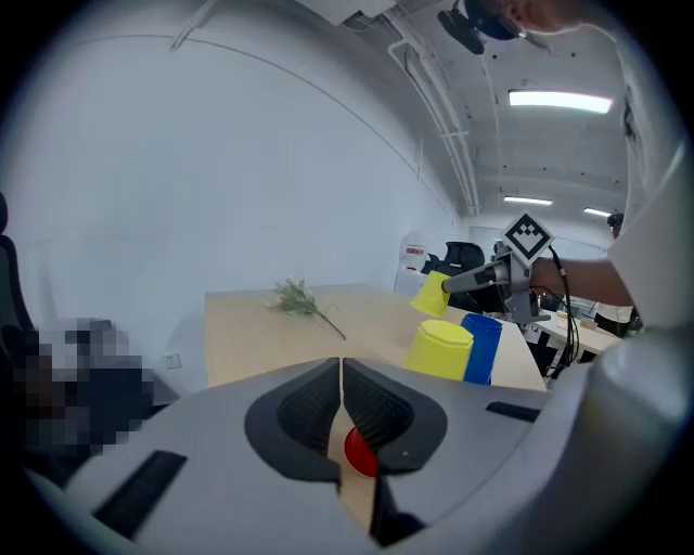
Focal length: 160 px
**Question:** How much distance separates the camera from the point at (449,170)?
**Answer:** around 291.0 cm

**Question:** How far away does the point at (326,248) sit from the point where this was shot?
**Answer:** around 110.8 cm

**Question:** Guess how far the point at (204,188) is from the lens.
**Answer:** around 54.5 cm

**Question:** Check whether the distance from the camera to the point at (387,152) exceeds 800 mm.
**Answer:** yes

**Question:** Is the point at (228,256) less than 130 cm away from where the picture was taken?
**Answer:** yes

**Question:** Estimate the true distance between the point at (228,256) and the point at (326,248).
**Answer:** around 61.5 cm

